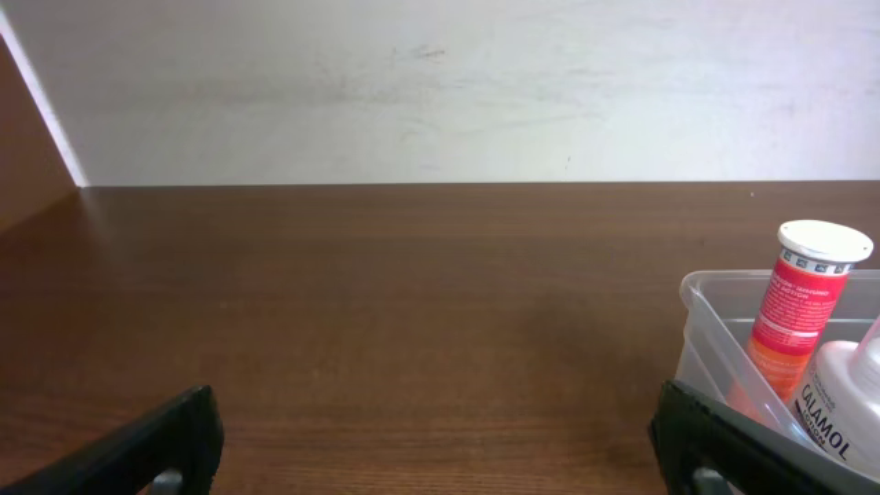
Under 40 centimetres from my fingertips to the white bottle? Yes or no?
Yes.
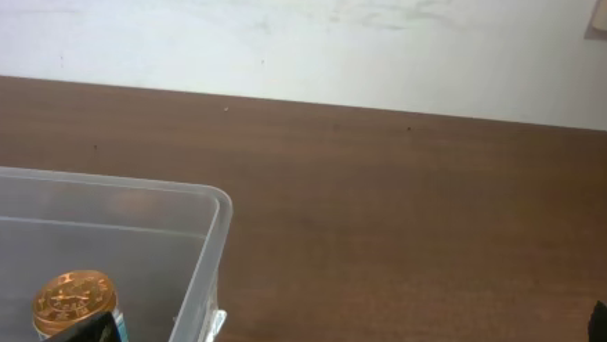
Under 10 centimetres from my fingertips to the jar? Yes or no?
No.
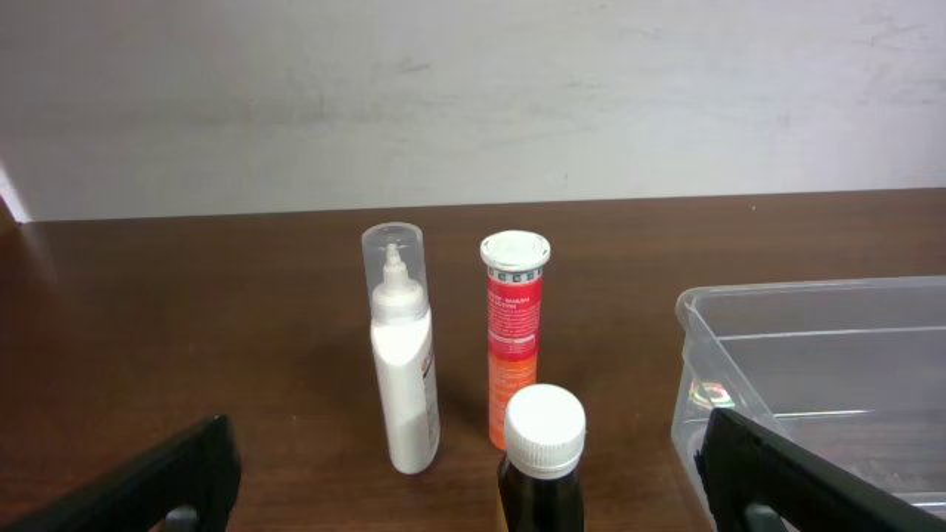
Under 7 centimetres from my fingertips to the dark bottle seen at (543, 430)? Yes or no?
No.
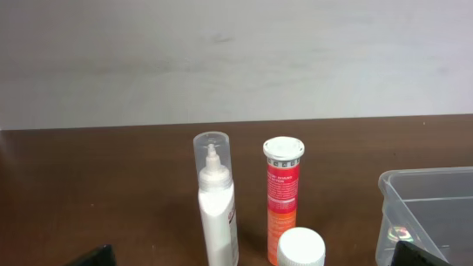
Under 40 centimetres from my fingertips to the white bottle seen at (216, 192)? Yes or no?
Yes.
